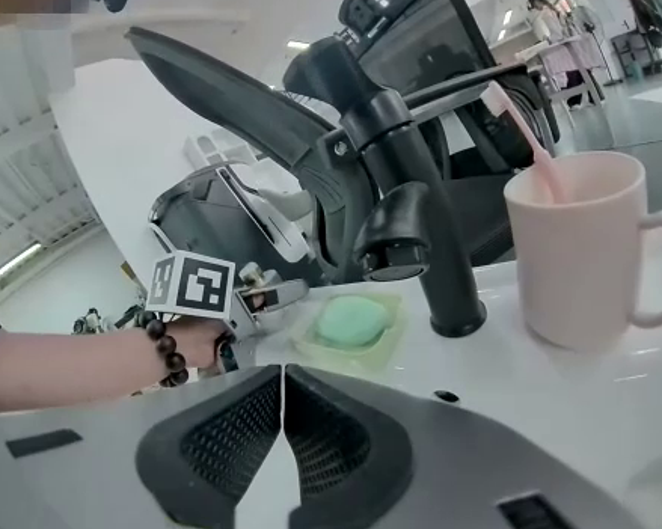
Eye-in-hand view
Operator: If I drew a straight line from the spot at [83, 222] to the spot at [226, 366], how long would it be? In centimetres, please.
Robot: About 508 cm apart.
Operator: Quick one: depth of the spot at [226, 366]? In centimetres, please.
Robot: 24 cm or so.
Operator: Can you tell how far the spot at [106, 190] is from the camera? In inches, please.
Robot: It's roughly 43 in from the lens.
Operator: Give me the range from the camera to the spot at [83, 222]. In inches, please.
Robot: Depth: 105 in.
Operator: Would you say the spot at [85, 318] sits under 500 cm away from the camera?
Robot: yes
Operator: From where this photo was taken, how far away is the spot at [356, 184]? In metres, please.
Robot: It's 0.27 m away.
